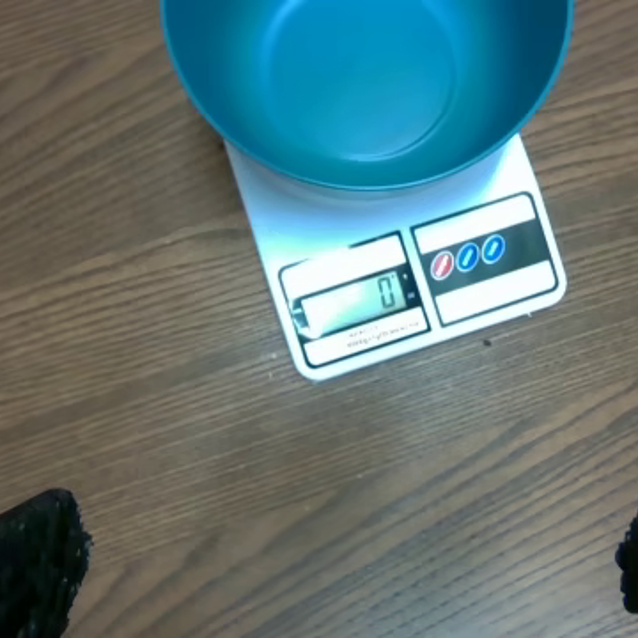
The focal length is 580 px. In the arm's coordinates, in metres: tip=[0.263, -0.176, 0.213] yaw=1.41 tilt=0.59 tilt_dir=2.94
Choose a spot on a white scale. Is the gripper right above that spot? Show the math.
White scale: pixel (406, 266)
Going straight down, the gripper lands at: (352, 436)
Error right in the image ≈ 0.027 m
Error up in the image ≈ 0.089 m
Image right, in the arm's axes = (cos(yaw), sin(yaw)) = (cos(1.41), sin(1.41)) = (0.160, 0.987)
Image up, in the arm's axes = (-sin(yaw), cos(yaw)) = (-0.987, 0.160)
Move = error right × image right + error up × image up = 0.027 × (0.160, 0.987) + 0.089 × (-0.987, 0.160) = (-0.084, 0.041) m
Goal = tip + move = (0.263, -0.176) + (-0.084, 0.041) = (0.179, -0.135) m
Distance to move = √((-0.084)² + 0.041²) = 0.093 m
Lined up (within 0.02 m)? 0.093 ≥ 0.02, so no
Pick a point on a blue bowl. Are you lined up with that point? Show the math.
Blue bowl: pixel (367, 91)
Going straight down, the gripper lands at: (352, 436)
Error right in the image ≈ 0.005 m
Error up in the image ≈ 0.177 m
Image right, in the arm's axes = (cos(yaw), sin(yaw)) = (cos(1.41), sin(1.41)) = (0.160, 0.987)
Image up, in the arm's axes = (-sin(yaw), cos(yaw)) = (-0.987, 0.160)
Move = error right × image right + error up × image up = 0.005 × (0.160, 0.987) + 0.177 × (-0.987, 0.160) = (-0.174, 0.033) m
Goal = tip + move = (0.263, -0.176) + (-0.174, 0.033) = (0.089, -0.143) m
Distance to move = √((-0.174)² + 0.033²) = 0.177 m
Lined up (within 0.02 m)? 0.177 ≥ 0.02, so no
